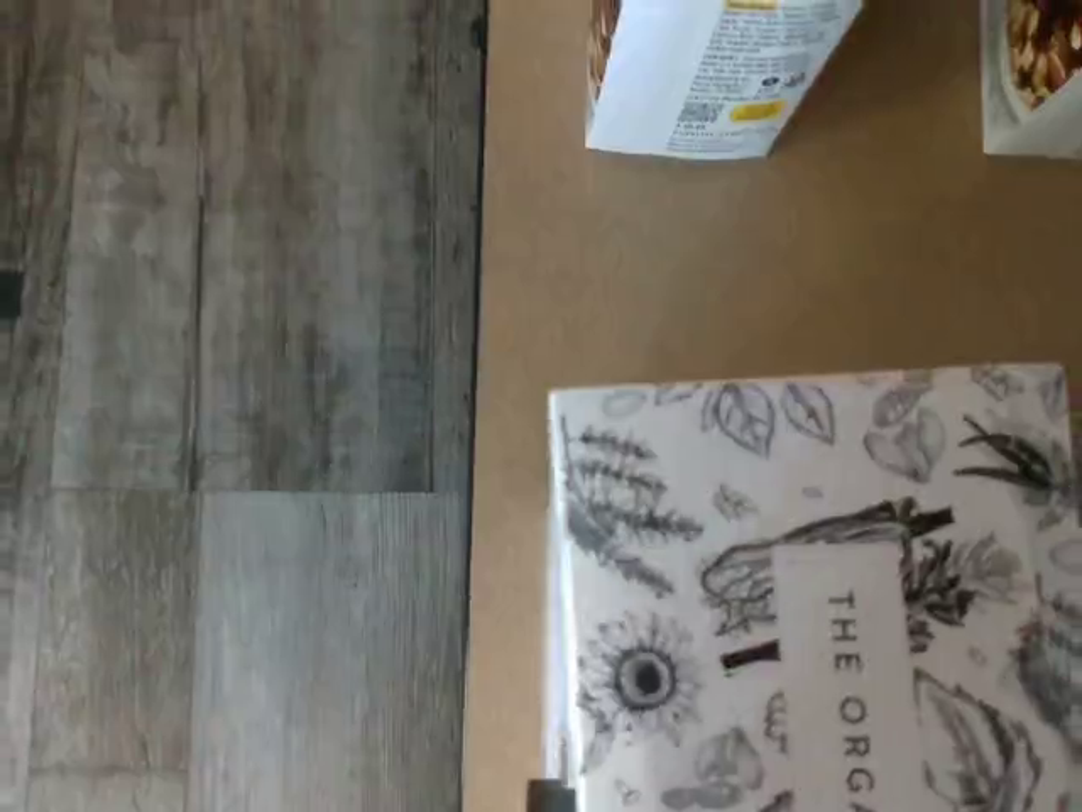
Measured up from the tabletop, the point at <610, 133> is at 0.6in.
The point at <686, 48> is 2.7in above the tabletop.
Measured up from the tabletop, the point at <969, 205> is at 0.0in.
